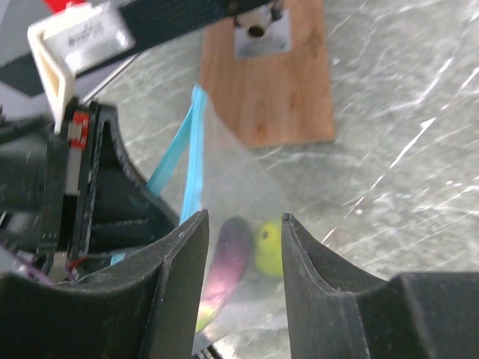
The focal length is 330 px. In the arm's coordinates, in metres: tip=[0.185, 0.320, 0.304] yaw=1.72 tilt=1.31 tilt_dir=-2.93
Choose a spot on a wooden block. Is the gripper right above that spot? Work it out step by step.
Wooden block: pixel (269, 82)
Going straight down, the gripper lands at: (310, 286)
Error right in the picture ≈ -0.041 m
Error up in the picture ≈ 0.319 m
Picture right, in the arm's axes = (cos(yaw), sin(yaw)) = (cos(1.72), sin(1.72)) = (-0.149, 0.989)
Picture up, in the arm's axes = (-sin(yaw), cos(yaw)) = (-0.989, -0.149)
Move = error right × picture right + error up × picture up = -0.041 × (-0.149, 0.989) + 0.319 × (-0.989, -0.149) = (-0.309, -0.088) m
Target = tip + move = (0.185, 0.320) + (-0.309, -0.088) = (-0.124, 0.232) m
Distance to move = √((-0.309)² + (-0.088)²) = 0.321 m
Lined up (within 0.02 m)? 0.321 ≥ 0.02, so no
